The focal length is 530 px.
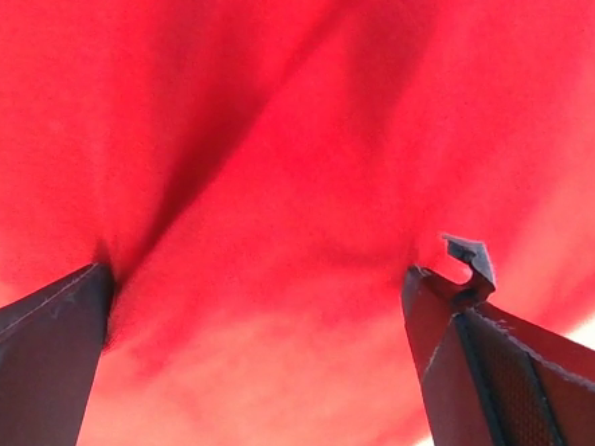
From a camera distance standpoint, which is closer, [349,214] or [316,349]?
[349,214]

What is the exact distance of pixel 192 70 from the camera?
0.115 m

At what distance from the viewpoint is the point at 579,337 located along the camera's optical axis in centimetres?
18.0

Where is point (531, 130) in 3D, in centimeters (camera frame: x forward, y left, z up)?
(13.4, -5.8, 2.3)

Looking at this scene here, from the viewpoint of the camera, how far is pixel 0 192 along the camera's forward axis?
0.126 meters

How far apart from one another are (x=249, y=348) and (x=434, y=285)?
0.206 ft

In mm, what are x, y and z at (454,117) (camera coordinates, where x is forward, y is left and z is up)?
(129, -38, 25)

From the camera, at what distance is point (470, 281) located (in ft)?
0.423

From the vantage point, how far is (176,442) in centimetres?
18.0

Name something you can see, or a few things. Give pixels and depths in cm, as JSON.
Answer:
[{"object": "red cloth", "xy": [262, 164], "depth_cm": 13.2}]

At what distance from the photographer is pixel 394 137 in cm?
13.0

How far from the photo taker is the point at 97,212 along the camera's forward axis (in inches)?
5.27

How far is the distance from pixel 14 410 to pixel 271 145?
0.260 feet

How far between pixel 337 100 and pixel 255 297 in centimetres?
6.2

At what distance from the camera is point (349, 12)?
0.113 m

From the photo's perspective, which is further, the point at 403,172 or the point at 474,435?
the point at 403,172

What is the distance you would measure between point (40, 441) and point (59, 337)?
2.1cm

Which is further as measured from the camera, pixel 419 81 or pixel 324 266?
pixel 324 266
